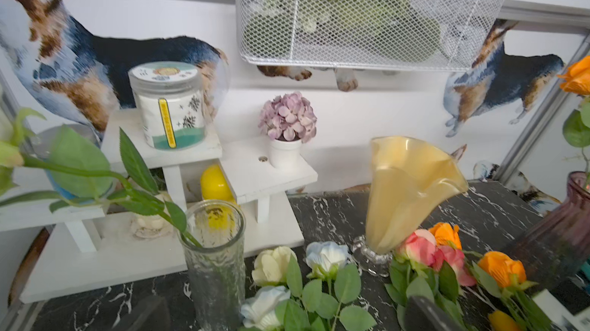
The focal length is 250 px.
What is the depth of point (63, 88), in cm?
43.0
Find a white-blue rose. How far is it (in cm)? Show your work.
Location: (327, 256)
Edges: (305, 259), (346, 259)
Size in the image = 346 − 305 = 41 px
Physical size ≈ 7.4 cm
Distance = focal length × physical size / size in the image = 250 × 7.4 / 41 = 45.1 cm
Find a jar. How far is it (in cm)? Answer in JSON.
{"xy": [166, 83], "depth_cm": 28.9}
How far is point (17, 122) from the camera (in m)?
0.150
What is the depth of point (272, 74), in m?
0.490
